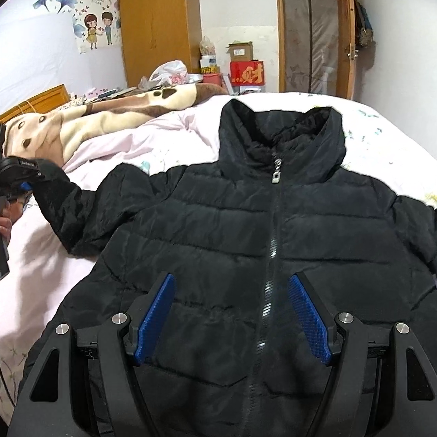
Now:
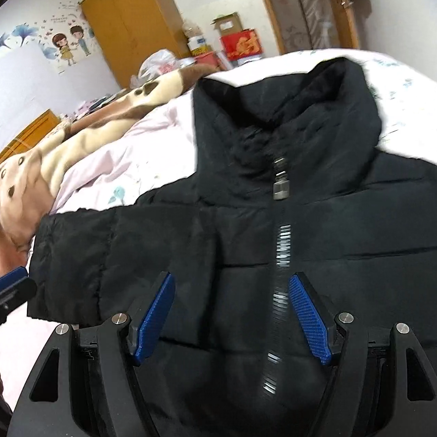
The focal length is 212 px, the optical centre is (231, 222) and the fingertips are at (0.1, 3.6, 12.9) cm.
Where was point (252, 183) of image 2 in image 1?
[258, 171]
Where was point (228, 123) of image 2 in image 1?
[247, 133]
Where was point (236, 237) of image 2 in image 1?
[245, 200]
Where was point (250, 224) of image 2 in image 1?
[255, 192]
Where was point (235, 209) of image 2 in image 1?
[247, 182]
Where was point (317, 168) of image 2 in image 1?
[300, 169]
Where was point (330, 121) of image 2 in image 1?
[312, 145]
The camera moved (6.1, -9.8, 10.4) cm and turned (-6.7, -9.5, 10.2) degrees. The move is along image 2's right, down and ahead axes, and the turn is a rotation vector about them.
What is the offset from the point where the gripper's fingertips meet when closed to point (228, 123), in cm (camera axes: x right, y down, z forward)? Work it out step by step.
Match in image 1: (247, 133)
Lens distortion: small
Corrected for the turn = (247, 133) rotated by (6.7, 9.5, -10.2) degrees = (265, 95)
Parallax in x = 265 - 228 = 37 px
Pixels from centre = 265 - 231 = 34 px
Depth = (focal length · move right - pixels from centre · move ahead) / parallax = (212 · 6.1 - 34 · 10.4) / 37 = (1293.2 - 353.6) / 37 = 939.6 / 37 = 25.4 cm
Right of the camera ≈ -0.3 cm
Down from the camera ≈ -13.0 cm
From the fingertips = (right, down, depth) - fingertips = (-0.3, -13.0, 25.4) - (0.1, 3.6, 12.9) = (-0.4, -16.6, 12.5) cm
Between the fingers? no
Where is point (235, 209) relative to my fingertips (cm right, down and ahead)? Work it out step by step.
Match in image 1: (247, 182)
Lens distortion: small
Corrected for the turn = (247, 182) rotated by (6.7, 9.5, -10.2) degrees = (274, 149)
Parallax in y = 149 - 209 = -60 px
Pixels from centre = 149 - 222 = -73 px
Depth = (focal length · move down - pixels from centre · move ahead) / parallax = (212 · (-9.8) - (-73) · 10.4) / (-60) = (-2077.6 - (-759.2)) / (-60) = -1318.4 / (-60) = 22.0 cm
Right of the camera = (x - centre x) · depth / focal length = (235 - 231) · 22.0 / 212 = 0.4 cm
Down from the camera = (y - centre y) · depth / focal length = (209 - 222) · 22.0 / 212 = -1.3 cm
From the fingertips = (right, down, depth) - fingertips = (0.4, -1.3, 22.0) - (0.1, 3.6, 12.9) = (0.3, -4.9, 9.1) cm
Between the fingers? no
